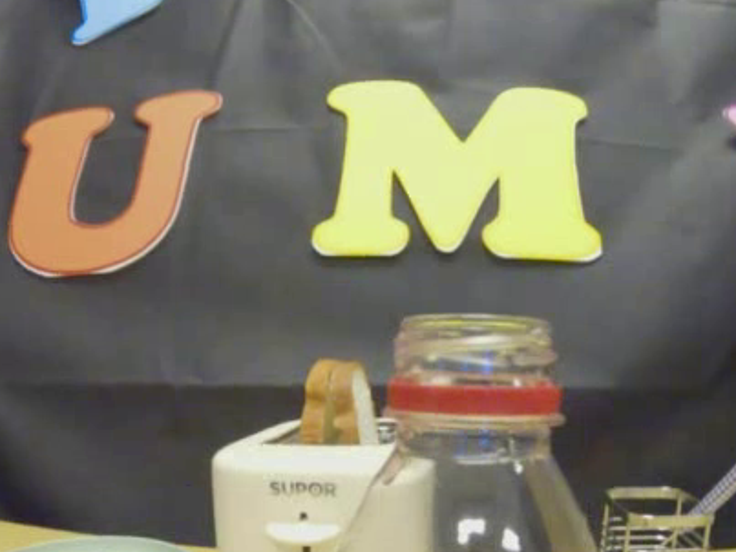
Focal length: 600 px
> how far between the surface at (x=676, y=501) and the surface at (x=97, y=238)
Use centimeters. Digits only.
75.2
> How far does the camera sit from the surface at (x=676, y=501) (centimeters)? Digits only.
40.3
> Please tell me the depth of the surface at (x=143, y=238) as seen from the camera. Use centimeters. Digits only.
74.1
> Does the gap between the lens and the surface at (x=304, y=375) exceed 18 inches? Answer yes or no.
Yes.
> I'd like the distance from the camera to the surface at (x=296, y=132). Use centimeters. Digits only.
77.1
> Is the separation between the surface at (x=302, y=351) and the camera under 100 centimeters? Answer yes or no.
Yes.
